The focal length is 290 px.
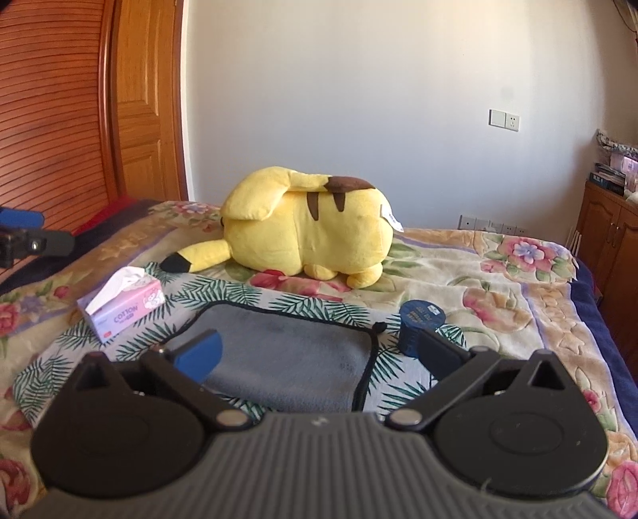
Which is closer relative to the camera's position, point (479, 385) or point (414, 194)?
point (479, 385)

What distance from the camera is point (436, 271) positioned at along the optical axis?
2.114ft

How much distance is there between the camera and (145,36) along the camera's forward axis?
1.066 metres

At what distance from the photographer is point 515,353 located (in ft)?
1.315

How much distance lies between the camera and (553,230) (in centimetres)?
123.8

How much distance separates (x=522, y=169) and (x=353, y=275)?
1.226 metres

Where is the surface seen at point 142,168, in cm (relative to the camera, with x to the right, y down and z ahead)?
(-99.0, -52.0, 138.1)

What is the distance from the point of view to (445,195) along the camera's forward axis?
139.0 cm

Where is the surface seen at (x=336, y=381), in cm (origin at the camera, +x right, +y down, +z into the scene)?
(2.1, 14.7, 34.0)

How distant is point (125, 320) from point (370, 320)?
16.11 inches

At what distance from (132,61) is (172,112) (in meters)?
0.457

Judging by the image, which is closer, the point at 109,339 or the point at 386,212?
the point at 109,339

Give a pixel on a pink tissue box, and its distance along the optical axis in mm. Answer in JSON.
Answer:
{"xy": [123, 309], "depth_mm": 398}

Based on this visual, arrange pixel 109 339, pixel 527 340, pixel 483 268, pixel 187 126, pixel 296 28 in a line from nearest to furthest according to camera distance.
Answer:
pixel 109 339, pixel 527 340, pixel 483 268, pixel 296 28, pixel 187 126

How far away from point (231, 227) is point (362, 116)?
3.501 ft

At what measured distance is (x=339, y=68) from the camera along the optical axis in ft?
4.128

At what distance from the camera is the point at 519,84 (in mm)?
1000

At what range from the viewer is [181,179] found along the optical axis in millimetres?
1713
